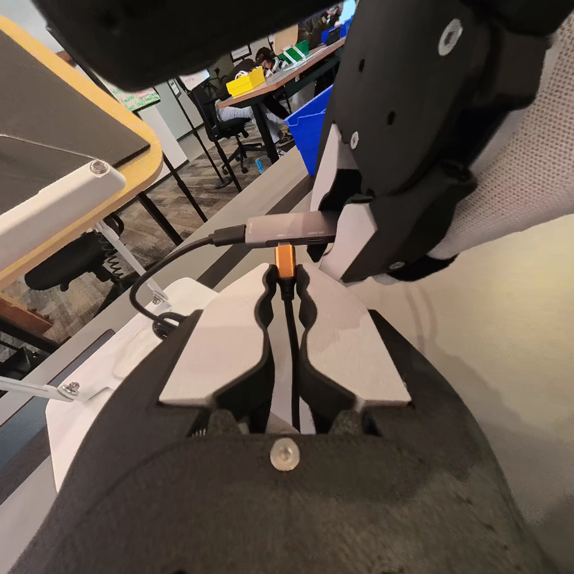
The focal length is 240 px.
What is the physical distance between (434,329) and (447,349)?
1.8cm

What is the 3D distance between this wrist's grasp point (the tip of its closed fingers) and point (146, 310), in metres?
0.142

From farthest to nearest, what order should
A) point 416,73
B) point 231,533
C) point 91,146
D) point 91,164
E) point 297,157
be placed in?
1. point 297,157
2. point 91,146
3. point 91,164
4. point 416,73
5. point 231,533

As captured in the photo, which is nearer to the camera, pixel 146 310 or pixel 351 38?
pixel 351 38

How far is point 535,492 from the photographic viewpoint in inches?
4.83

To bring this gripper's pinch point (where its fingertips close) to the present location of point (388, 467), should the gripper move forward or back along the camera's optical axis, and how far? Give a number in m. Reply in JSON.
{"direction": "back", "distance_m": 0.095}

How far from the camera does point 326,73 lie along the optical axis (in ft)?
8.384

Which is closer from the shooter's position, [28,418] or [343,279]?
[343,279]

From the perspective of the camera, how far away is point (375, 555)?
0.123 feet

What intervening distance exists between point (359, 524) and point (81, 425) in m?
0.326

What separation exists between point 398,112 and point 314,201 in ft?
0.282

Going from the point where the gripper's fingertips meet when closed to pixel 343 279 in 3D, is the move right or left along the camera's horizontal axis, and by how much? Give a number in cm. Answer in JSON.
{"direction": "right", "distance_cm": 2.9}

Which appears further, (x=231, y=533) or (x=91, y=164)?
(x=91, y=164)

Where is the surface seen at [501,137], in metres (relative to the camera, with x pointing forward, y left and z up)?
(0.062, -0.055, 0.038)

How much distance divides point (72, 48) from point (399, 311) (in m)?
0.230

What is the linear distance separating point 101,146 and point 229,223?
25.1 centimetres

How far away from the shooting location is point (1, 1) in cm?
254.6

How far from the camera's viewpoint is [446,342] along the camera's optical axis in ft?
0.604

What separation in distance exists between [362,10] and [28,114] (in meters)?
0.270

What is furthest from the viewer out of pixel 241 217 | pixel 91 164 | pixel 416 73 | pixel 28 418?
pixel 241 217

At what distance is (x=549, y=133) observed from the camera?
0.063 meters

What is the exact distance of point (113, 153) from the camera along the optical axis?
0.210 metres

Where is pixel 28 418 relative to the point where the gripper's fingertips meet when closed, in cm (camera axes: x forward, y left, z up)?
(15.2, 31.6, -17.1)

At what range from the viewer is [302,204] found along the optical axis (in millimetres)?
403

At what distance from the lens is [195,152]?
14.978 feet

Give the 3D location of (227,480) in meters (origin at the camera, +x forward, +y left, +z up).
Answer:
(0.045, 0.011, -0.036)

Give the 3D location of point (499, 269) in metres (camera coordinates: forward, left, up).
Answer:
(0.207, -0.183, 0.015)
